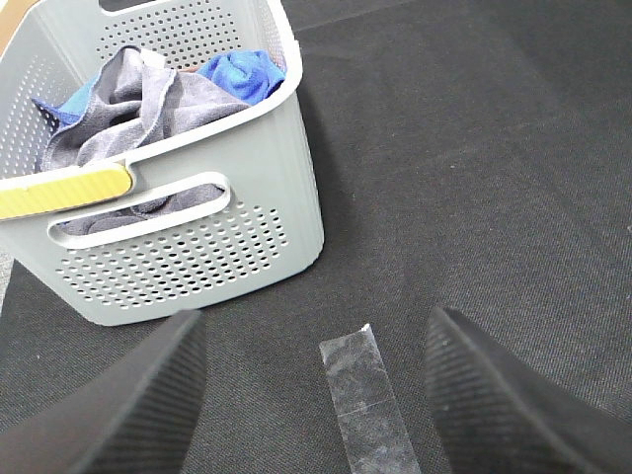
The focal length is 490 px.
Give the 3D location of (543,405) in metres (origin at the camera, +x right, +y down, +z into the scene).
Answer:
(0.036, 0.030, 0.077)

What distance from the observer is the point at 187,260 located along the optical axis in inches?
15.21

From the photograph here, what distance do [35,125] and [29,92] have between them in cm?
3.6

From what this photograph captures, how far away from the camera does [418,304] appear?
0.410 meters

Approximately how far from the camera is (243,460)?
356 mm

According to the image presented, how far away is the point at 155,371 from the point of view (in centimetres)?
8.7

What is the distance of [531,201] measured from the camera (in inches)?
18.02

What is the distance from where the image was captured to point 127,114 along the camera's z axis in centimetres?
47.2

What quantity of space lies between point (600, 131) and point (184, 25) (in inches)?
19.05

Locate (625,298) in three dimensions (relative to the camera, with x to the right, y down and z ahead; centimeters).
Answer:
(24.2, 6.5, 38.2)

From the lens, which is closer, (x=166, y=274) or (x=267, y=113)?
(x=267, y=113)

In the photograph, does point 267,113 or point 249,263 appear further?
point 249,263

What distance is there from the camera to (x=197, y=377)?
112 millimetres

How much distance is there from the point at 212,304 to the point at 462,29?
19.44 inches

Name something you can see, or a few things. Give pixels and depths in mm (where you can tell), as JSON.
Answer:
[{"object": "small bright blue cloth", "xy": [243, 75], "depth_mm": 510}, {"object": "grey perforated basket", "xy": [197, 256], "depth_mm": 386}, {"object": "yellow band", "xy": [59, 193]}, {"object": "grey-lavender towel", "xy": [127, 104], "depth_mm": 466}]

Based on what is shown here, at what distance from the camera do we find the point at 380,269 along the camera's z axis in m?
0.439

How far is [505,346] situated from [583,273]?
3.76 inches

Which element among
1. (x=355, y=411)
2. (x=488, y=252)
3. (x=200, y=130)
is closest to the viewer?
(x=200, y=130)
